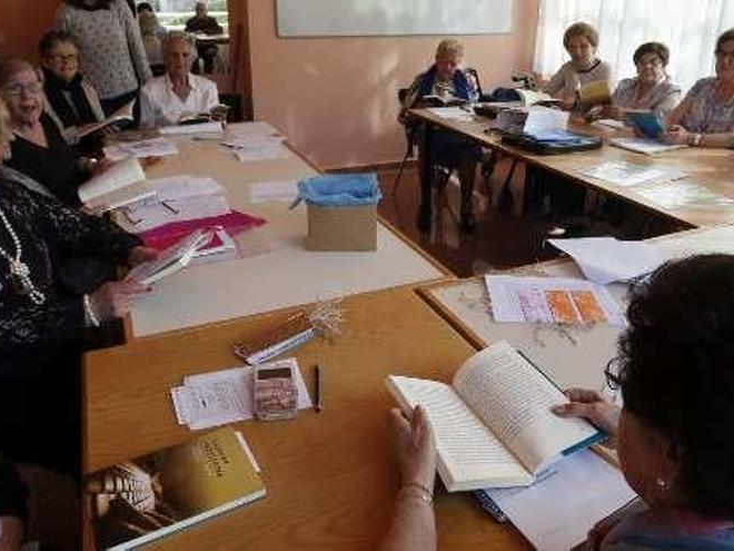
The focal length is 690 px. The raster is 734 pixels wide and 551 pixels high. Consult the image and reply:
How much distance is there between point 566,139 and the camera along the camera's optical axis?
10.7 feet

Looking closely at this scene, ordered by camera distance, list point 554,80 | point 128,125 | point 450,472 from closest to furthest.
1. point 450,472
2. point 128,125
3. point 554,80

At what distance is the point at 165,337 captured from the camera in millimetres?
1470

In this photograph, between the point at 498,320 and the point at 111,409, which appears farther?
the point at 498,320

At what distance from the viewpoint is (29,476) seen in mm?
2149

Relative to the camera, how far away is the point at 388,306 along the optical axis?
1.61m

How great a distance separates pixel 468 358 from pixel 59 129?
2415mm

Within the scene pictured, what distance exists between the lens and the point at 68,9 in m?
4.23

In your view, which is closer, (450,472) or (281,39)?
(450,472)

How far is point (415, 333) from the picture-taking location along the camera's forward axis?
4.89 ft

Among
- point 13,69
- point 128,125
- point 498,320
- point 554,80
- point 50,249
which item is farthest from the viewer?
point 554,80

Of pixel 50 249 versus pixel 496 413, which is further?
pixel 50 249

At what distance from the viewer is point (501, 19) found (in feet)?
18.8

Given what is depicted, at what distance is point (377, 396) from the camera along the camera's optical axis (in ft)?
4.13

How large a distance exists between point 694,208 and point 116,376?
201 centimetres

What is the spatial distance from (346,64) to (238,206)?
3356 millimetres

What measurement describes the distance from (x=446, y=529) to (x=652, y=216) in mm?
1906

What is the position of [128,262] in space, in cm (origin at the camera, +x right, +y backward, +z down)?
(-71, -205, -4)

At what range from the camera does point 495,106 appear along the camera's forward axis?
4016 mm

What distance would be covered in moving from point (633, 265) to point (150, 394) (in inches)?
48.4

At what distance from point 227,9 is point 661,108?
3403mm

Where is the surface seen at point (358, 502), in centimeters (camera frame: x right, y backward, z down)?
(-1, -101, 33)

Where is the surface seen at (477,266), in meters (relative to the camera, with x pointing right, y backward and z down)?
(0.61, -3.78, -0.05)
